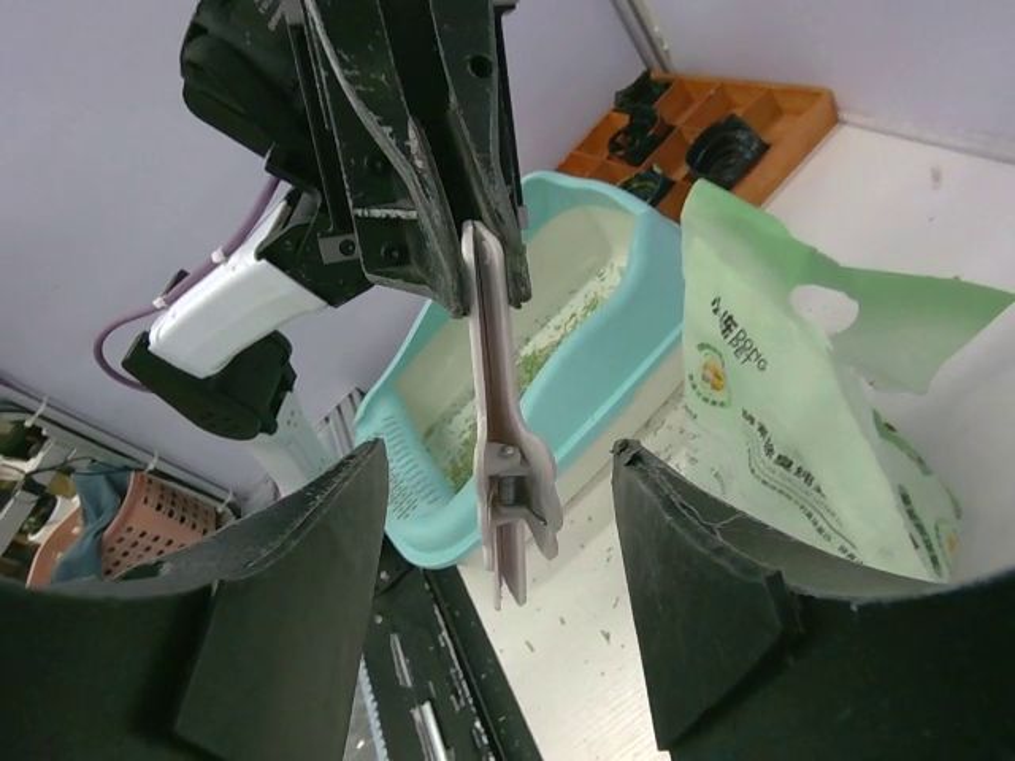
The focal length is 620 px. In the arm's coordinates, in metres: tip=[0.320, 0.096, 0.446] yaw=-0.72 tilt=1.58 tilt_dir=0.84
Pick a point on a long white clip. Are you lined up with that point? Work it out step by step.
Long white clip: at (516, 466)
Going straight down, the gripper lands at: (853, 736)
Offset right in the image ≈ -0.013 m
Offset up in the image ≈ 0.014 m
Image right, in the arm's axes = (cos(yaw), sin(yaw)) = (cos(-0.72), sin(-0.72)) = (0.752, -0.659)
Image up, in the arm's axes = (-sin(yaw), cos(yaw)) = (0.659, 0.752)
Move = offset right × image right + offset up × image up = -0.013 × (0.752, -0.659) + 0.014 × (0.659, 0.752) = (-0.001, 0.019) m
Target = tip + move = (0.320, 0.096) + (-0.001, 0.019) = (0.319, 0.115) m
Length of the move = √((-0.001)² + 0.019²) = 0.019 m
Lined up (within 0.02 m)? 0.019 < 0.02, so yes
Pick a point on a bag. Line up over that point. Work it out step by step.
Bag: at (784, 436)
Going straight down, the gripper lands at: (853, 736)
Offset right in the image ≈ 0.041 m, after correcting for the viewing angle (in raw pixels, the point is left of the landing spot)
Offset up in the image ≈ 0.121 m
Image right, in the arm's axes = (cos(yaw), sin(yaw)) = (cos(-0.72), sin(-0.72)) = (0.752, -0.659)
Image up, in the arm's axes = (-sin(yaw), cos(yaw)) = (0.659, 0.752)
Move = offset right × image right + offset up × image up = 0.041 × (0.752, -0.659) + 0.121 × (0.659, 0.752) = (0.111, 0.064) m
Target = tip + move = (0.320, 0.096) + (0.111, 0.064) = (0.431, 0.160) m
Length of the move = √(0.111² + 0.064²) = 0.128 m
Already lined up (within 0.02 m)? 0.128 ≥ 0.02, so no
